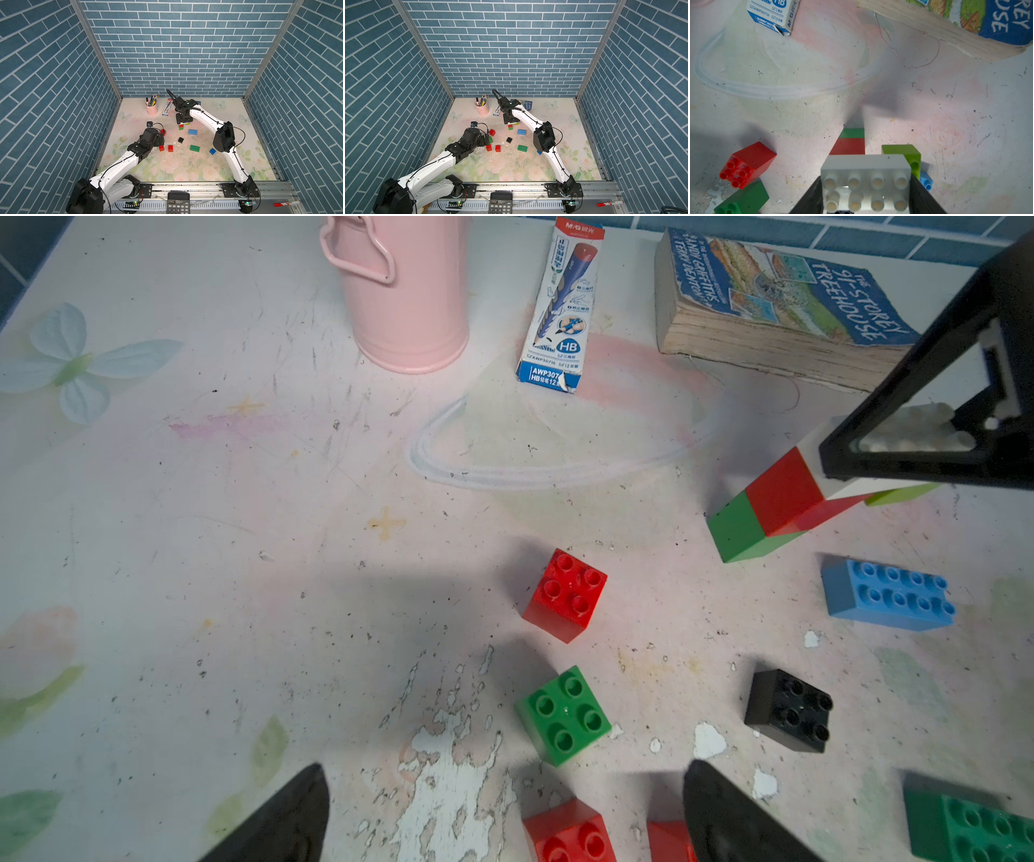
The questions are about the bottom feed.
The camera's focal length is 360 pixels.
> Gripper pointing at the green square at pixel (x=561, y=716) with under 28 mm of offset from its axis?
No.
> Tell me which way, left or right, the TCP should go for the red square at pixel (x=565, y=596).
Right.
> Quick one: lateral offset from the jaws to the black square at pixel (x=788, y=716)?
Right by 156 mm.
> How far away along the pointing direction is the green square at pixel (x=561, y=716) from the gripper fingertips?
60 mm.
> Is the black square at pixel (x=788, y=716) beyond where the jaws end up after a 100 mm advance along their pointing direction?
No.
